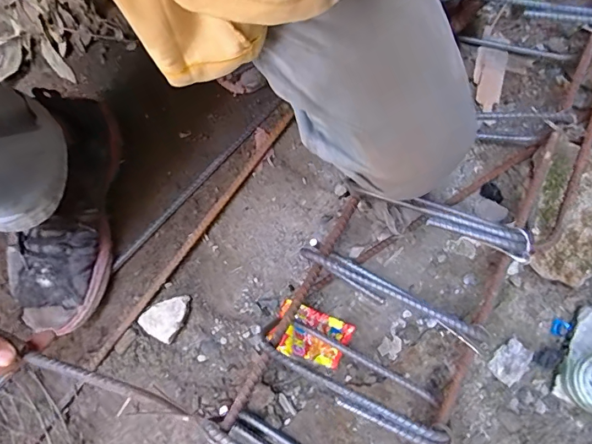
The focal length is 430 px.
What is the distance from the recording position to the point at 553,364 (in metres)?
0.454

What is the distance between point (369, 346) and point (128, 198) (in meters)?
0.360

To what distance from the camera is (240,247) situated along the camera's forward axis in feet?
1.814

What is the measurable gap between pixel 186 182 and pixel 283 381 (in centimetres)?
28.3

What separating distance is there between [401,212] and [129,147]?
0.370m

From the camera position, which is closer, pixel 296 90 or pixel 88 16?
pixel 296 90

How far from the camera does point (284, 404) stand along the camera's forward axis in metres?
0.486

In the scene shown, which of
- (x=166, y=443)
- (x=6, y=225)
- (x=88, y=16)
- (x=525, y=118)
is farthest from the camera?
(x=88, y=16)

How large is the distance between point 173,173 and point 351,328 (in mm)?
307

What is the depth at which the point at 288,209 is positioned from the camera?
1.848 ft

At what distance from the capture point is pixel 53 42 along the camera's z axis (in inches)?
24.67

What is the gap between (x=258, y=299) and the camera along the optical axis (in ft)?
1.740

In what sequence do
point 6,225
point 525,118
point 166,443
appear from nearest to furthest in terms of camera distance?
point 6,225 → point 166,443 → point 525,118

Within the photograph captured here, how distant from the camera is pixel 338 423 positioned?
0.470 metres

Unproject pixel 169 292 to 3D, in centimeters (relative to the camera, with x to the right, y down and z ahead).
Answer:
(-15.4, 8.7, 54.1)

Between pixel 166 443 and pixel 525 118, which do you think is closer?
pixel 166 443

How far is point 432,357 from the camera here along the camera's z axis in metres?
0.484

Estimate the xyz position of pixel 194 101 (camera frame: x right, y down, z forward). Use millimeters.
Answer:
(-141, -170, 615)

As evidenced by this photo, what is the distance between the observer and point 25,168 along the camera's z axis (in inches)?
15.13

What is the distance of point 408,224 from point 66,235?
39.6 centimetres

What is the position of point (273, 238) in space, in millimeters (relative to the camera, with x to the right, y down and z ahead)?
(-27, 22, 553)

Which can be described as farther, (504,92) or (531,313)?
(504,92)
